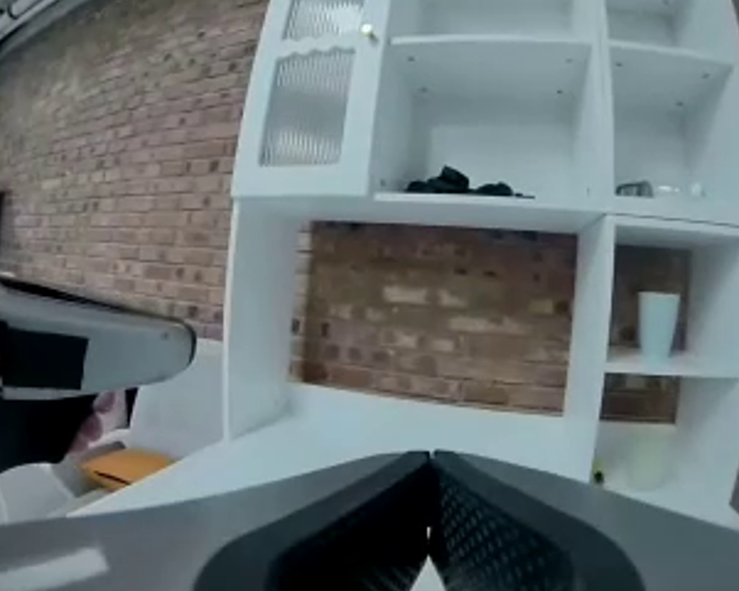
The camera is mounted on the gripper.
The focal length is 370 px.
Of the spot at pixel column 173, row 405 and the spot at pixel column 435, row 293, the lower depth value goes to the spot at pixel column 435, row 293.
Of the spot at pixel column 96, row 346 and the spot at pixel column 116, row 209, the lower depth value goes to the spot at pixel column 96, row 346.
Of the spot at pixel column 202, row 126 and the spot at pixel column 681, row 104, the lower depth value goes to the spot at pixel column 681, row 104.
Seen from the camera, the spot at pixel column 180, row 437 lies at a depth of 1.09 metres.
